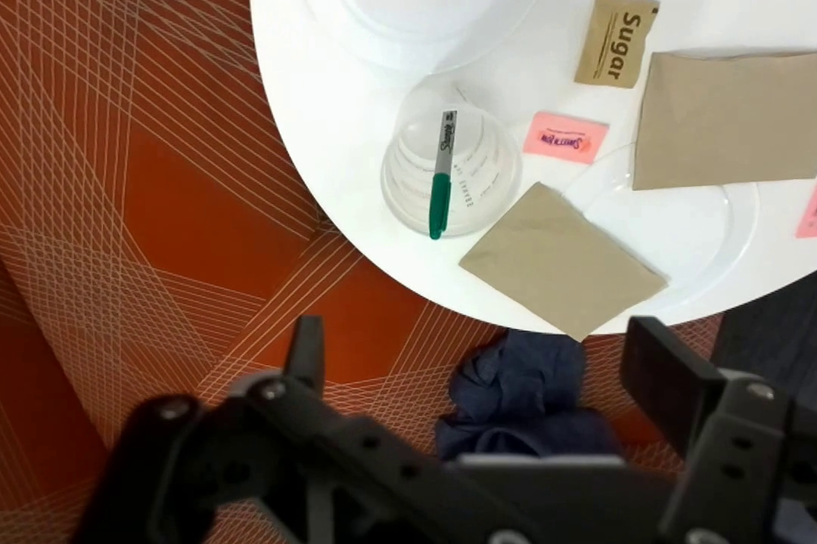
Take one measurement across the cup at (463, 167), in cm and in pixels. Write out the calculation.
True size: about 9.8 cm
Endpoints: (390, 142), (514, 185)
Apparent size = sqrt((514 - 390)^2 + (185 - 142)^2) = 131 px
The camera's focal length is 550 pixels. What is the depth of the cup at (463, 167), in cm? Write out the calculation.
Distance = focal length * true size / apparent size = 550 * 9.8 / 131 = 41.1 cm
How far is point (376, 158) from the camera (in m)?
0.474
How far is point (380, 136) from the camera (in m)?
0.463
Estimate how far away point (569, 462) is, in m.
0.098
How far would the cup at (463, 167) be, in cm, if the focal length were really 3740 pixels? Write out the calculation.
Distance = focal length * true size / apparent size = 3740 * 9.8 / 131 = 279.8 cm
